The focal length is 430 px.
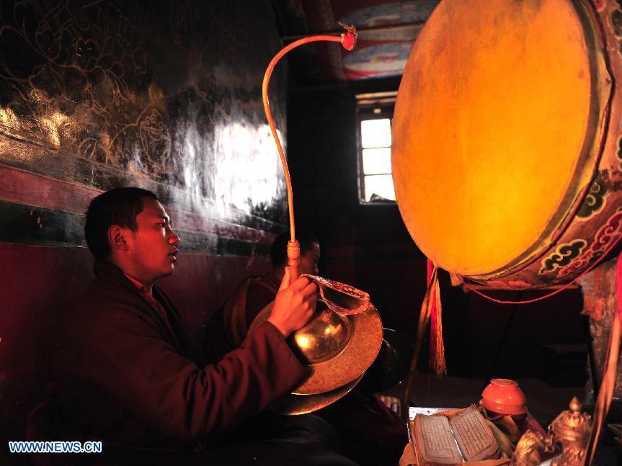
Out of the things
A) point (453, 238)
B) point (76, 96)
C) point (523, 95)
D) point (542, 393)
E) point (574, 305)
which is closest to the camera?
point (523, 95)

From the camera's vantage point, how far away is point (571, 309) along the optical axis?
15.6ft

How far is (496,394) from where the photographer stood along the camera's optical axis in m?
1.53

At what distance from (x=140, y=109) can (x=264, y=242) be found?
2.31 meters

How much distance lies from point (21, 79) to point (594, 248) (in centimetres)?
172

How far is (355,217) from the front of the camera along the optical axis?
6.17 m

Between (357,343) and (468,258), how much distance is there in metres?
0.40

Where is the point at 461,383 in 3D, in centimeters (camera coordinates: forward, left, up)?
(457, -161, -161)

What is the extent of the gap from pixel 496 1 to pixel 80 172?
1.55m

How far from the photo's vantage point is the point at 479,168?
1.18m

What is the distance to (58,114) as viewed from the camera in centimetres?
155

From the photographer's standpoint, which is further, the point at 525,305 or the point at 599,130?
the point at 525,305

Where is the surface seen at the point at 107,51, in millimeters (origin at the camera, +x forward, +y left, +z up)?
(1896, 898, 803)

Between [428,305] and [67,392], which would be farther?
[428,305]

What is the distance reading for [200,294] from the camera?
9.21 feet

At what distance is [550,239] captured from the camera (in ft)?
3.12

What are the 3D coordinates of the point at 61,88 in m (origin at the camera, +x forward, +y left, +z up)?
(1.58, 0.92, 0.53)

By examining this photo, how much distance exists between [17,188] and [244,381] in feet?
3.17

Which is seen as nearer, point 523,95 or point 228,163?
point 523,95

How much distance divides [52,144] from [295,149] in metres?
4.99

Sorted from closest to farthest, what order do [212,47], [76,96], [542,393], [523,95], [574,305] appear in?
1. [523,95]
2. [76,96]
3. [212,47]
4. [542,393]
5. [574,305]

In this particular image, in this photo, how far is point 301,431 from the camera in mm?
1602

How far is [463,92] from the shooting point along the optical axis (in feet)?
4.19
